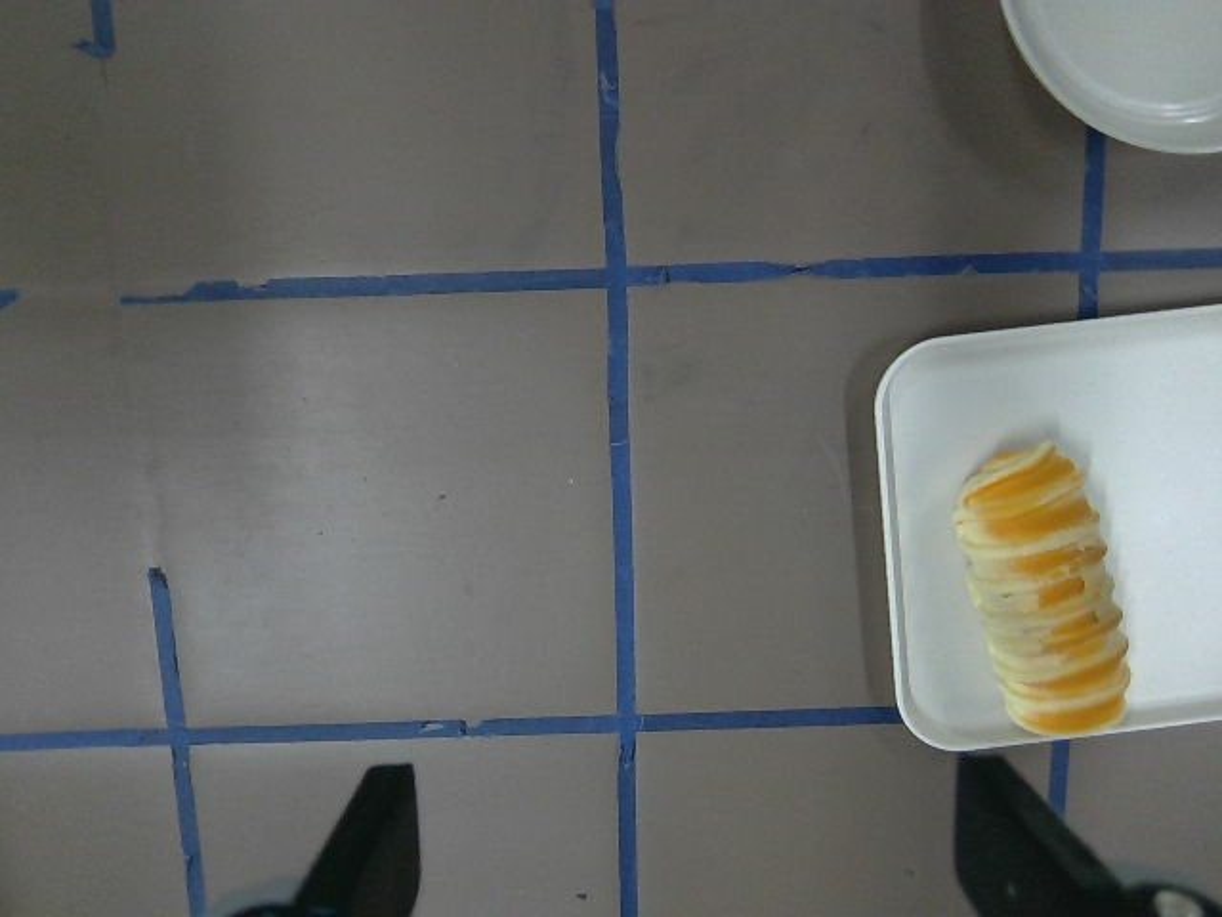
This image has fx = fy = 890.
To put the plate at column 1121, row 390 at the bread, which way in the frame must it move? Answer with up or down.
Down

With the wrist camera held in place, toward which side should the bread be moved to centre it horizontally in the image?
Left

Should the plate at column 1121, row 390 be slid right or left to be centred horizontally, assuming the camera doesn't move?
Left

